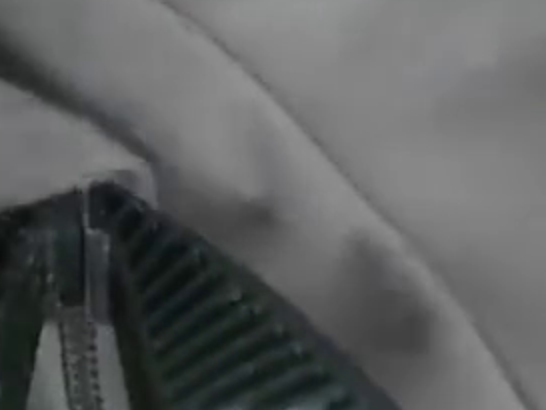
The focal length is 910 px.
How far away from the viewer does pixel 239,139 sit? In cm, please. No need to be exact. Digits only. 13
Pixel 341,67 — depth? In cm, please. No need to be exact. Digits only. 12
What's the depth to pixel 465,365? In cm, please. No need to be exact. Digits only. 15
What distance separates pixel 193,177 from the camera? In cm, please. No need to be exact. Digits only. 13
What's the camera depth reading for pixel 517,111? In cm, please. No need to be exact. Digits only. 13
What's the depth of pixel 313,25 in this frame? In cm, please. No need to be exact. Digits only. 12
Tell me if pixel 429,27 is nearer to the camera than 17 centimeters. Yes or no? yes
